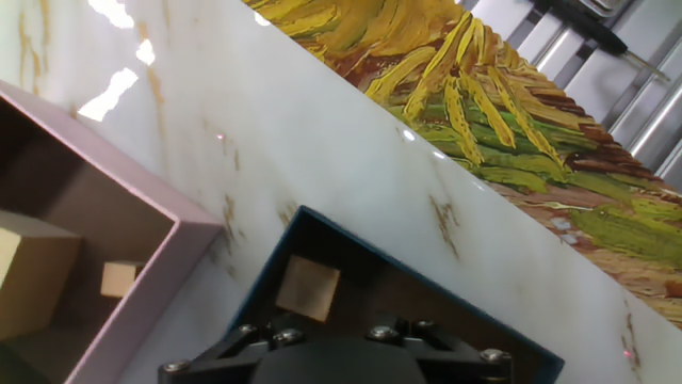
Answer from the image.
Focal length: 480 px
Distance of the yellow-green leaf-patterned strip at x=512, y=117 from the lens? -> Maybe 31.2 cm.
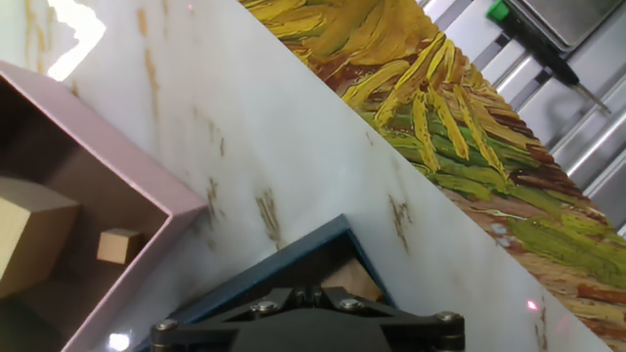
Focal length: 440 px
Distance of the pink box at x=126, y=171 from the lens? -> Maybe 26.2 cm.
